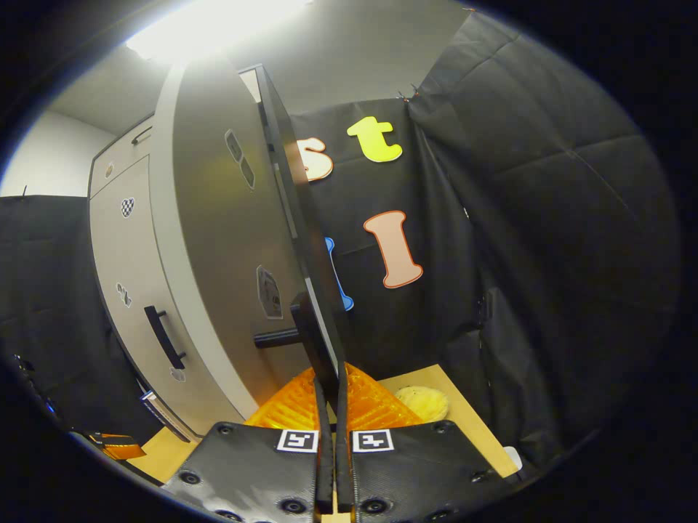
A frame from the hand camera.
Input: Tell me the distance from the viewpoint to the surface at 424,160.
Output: 35.4 inches
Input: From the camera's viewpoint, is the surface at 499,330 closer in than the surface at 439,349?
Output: yes
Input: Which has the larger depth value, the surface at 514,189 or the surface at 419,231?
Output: the surface at 419,231
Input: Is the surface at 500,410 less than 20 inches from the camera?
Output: no
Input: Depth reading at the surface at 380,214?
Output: 35.1 inches
